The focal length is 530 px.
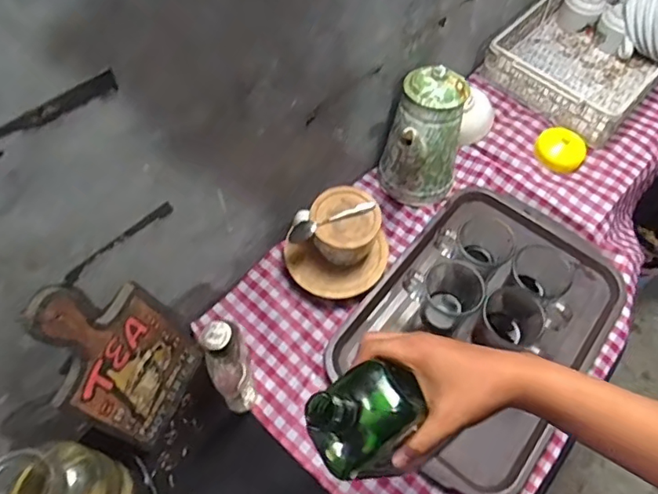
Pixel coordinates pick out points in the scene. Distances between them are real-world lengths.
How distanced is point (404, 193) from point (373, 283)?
0.560 feet

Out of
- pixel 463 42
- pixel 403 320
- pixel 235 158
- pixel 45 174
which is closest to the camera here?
pixel 45 174

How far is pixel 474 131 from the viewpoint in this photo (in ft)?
3.012

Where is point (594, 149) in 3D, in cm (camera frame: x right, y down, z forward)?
(46.2, -17.0, 89.2)

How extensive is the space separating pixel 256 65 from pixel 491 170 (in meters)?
0.512

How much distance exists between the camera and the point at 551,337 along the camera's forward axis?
2.519 feet

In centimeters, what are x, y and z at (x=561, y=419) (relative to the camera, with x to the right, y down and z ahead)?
(18.6, 13.8, 42.3)

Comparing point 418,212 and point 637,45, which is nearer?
point 418,212

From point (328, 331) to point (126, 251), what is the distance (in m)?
0.320

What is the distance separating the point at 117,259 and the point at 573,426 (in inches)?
18.32

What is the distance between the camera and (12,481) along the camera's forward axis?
545 millimetres

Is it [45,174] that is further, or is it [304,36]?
[304,36]

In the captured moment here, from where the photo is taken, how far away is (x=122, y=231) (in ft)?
1.762

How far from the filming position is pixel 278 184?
72.0 centimetres

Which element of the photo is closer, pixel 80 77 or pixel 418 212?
pixel 80 77

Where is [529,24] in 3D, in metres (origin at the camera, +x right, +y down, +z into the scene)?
(0.407, -0.450, 1.032)

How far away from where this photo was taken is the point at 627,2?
94.7 cm

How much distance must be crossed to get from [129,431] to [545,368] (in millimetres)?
486

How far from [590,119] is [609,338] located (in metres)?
0.362

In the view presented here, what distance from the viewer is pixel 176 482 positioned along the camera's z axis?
2.219ft

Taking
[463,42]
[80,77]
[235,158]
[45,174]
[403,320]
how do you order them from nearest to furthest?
[80,77]
[45,174]
[235,158]
[403,320]
[463,42]

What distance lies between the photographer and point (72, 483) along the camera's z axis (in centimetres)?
56.0

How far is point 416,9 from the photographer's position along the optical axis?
2.257ft
